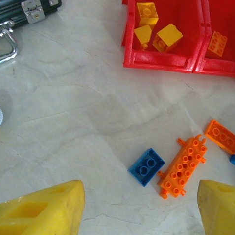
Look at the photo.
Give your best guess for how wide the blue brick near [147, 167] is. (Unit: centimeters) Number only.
5
